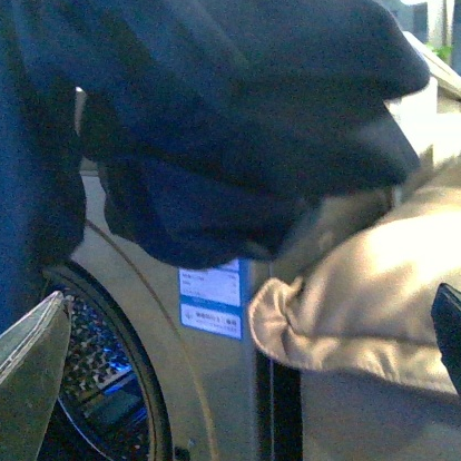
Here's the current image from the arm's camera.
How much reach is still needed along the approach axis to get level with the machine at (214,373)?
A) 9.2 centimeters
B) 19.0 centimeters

B)

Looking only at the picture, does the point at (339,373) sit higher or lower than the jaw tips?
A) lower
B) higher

A)

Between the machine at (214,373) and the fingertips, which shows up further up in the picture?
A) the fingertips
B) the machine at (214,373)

A)

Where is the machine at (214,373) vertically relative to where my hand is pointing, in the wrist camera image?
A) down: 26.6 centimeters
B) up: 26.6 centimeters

A)

